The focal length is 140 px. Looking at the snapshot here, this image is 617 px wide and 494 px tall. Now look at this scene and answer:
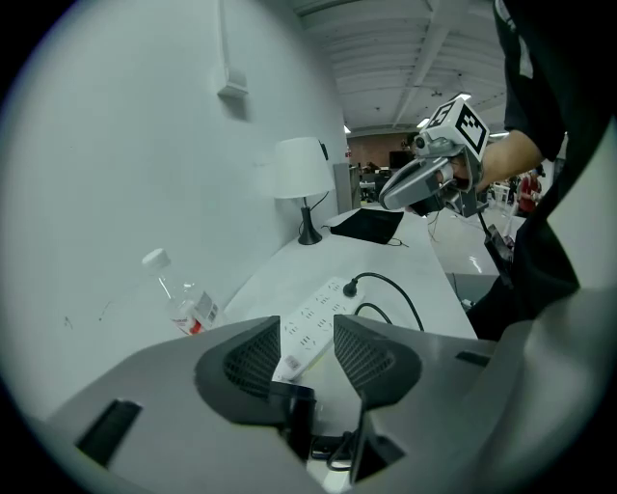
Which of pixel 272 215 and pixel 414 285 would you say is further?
pixel 272 215

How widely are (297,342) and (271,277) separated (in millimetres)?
231

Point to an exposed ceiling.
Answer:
(405, 57)

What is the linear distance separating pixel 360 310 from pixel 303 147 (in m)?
0.44

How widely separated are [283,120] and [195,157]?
0.45 meters

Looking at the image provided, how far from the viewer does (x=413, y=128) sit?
379.0cm

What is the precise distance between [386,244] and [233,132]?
58.0cm

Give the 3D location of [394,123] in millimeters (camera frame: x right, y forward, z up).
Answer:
(3047, 3810, 4437)

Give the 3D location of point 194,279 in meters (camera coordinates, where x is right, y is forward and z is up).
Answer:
(-0.250, 0.264, -0.070)

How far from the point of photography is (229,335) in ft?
0.21

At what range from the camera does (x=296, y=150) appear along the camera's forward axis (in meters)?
0.36

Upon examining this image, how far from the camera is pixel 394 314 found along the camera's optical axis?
0.822 feet

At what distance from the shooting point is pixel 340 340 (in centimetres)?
9.4

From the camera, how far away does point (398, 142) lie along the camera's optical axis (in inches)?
166.68

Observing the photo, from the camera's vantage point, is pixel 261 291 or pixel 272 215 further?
pixel 272 215

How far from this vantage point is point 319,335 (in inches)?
8.65

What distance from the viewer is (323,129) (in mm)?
903

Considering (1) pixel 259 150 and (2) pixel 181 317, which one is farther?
(1) pixel 259 150
